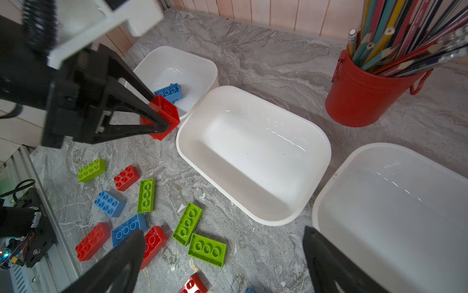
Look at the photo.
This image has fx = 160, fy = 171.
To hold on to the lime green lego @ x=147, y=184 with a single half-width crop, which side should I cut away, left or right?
right
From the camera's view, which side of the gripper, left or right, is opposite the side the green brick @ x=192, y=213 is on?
right
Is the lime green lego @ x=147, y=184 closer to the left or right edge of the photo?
left
